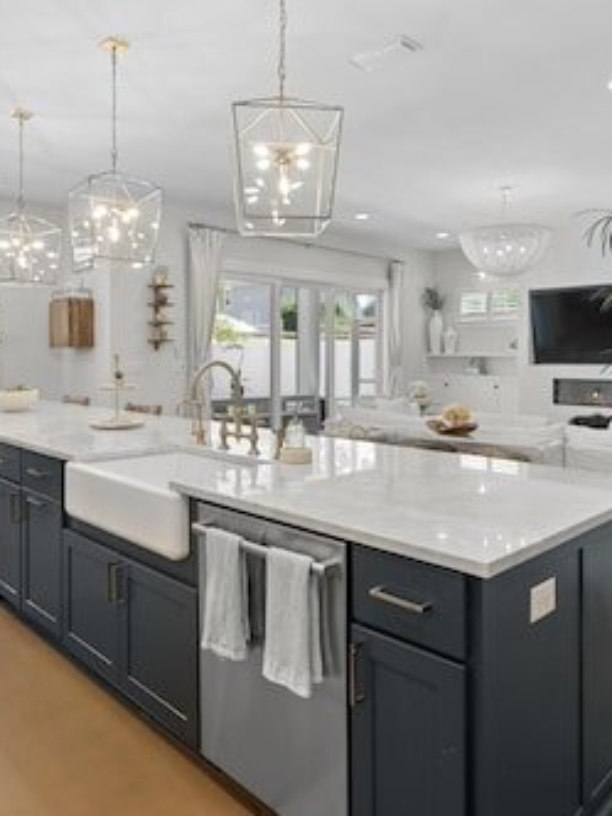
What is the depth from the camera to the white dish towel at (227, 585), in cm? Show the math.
Edge pixels: (221, 529), (225, 659)
True span across the view ≈ 35.7 cm
Apparent span = √((225 − 221)² + (659 − 529)²) = 130 px
Focal length ≈ 660 px
Depth = focal length × true span / apparent span = 660 × 35.7 / 130 = 181.2 cm
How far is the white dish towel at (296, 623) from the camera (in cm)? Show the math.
Edge pixels: (291, 551), (291, 693)
True span across the view ≈ 34.4 cm
Apparent span = 693 − 551 = 142 px
Depth = focal length × true span / apparent span = 660 × 34.4 / 142 = 159.9 cm
